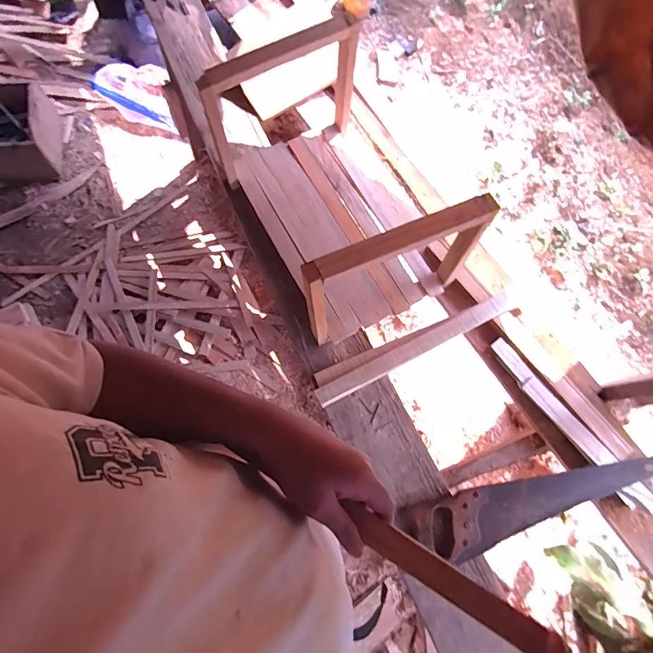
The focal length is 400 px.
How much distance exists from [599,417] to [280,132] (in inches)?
48.45

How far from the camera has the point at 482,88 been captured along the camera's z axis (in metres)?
2.367

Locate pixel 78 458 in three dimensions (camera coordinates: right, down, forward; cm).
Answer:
(-13.6, 7.2, 22.1)

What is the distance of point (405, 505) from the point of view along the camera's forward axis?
0.779 metres

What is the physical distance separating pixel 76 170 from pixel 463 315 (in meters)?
1.821

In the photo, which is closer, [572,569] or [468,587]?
[468,587]

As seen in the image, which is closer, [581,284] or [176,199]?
[176,199]

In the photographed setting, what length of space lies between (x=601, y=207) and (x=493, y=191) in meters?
0.573

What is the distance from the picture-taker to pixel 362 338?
88.1 cm

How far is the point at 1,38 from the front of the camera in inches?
71.90

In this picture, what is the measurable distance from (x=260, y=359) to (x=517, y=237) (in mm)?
1690

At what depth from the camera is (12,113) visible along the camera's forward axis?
5.124 ft

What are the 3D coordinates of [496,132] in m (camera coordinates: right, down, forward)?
(0.988, -1.123, 2.337)

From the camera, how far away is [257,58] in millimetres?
729

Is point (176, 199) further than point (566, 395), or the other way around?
point (176, 199)

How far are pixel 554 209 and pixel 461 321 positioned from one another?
1.851 m

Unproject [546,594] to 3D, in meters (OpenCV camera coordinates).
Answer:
(0.638, 0.774, 1.166)

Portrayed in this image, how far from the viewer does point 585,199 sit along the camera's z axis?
7.323ft

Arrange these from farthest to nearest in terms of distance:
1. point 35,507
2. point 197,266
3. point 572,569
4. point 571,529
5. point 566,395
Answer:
point 197,266 → point 571,529 → point 572,569 → point 566,395 → point 35,507

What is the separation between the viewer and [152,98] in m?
1.781

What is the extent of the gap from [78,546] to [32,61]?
250.6 cm

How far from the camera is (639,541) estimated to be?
783mm

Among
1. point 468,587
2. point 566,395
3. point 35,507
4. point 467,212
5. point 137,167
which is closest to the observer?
point 35,507
